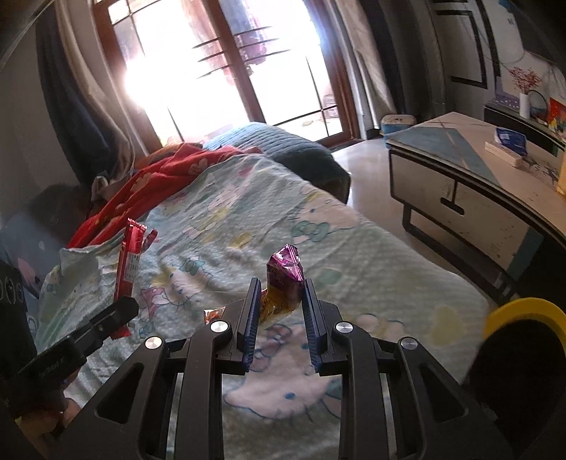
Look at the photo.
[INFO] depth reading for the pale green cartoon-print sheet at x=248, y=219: 12 inches.
